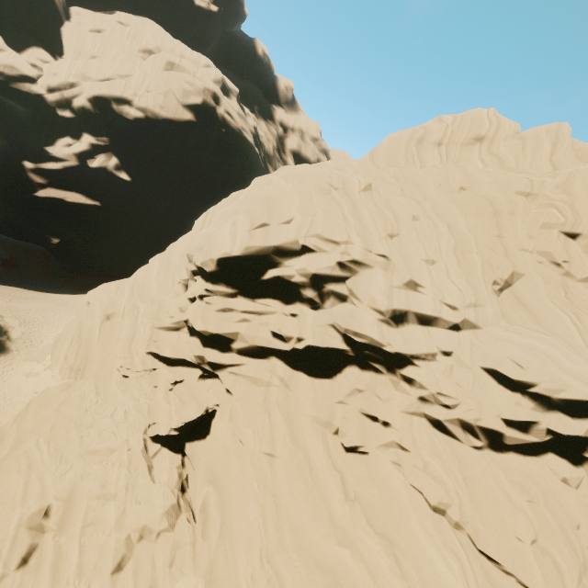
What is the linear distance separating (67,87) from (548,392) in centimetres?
6093

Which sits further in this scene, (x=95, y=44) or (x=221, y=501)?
(x=95, y=44)

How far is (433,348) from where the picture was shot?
1443cm

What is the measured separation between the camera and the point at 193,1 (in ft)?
185

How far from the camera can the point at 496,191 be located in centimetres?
1981

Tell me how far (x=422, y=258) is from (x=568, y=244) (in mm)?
9549

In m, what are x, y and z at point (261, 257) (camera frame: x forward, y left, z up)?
(16.17, 1.79, 2.00)

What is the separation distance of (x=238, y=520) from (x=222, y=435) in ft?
13.9

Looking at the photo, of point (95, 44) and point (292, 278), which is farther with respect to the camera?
point (95, 44)

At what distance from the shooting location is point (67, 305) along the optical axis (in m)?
38.2

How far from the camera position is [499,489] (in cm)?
1237

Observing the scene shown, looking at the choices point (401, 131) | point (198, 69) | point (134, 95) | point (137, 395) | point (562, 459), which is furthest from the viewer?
point (198, 69)

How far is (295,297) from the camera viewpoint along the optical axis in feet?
54.5

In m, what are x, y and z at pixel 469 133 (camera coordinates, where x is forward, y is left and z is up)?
(23.66, -14.16, 12.90)

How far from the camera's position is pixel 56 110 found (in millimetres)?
41531

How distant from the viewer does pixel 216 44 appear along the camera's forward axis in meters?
67.4

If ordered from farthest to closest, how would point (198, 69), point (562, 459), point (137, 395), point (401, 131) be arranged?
point (198, 69) > point (401, 131) > point (137, 395) > point (562, 459)

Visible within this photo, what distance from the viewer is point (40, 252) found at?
49969mm

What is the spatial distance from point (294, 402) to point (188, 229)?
47607mm

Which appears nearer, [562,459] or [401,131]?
[562,459]

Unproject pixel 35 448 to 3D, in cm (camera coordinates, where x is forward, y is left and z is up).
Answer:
(1286, 1131, -677)

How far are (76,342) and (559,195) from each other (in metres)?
35.2

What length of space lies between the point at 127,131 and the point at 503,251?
51.0m
